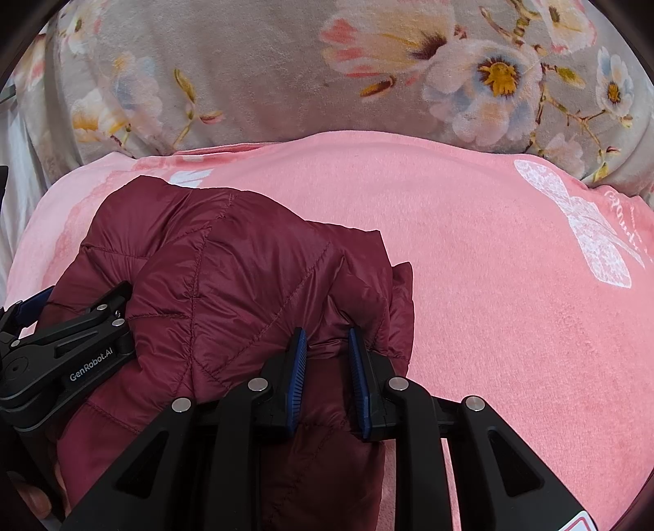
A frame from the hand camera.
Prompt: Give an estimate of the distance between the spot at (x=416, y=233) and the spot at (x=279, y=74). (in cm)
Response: About 28.2 centimeters apart.

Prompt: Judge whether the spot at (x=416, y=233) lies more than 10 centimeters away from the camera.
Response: yes

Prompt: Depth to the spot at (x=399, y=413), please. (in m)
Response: Depth: 0.066 meters.

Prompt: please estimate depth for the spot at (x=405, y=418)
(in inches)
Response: Around 2.4 inches.

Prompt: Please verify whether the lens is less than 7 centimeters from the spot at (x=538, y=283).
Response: no

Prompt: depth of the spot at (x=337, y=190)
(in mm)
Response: 251 millimeters or so.

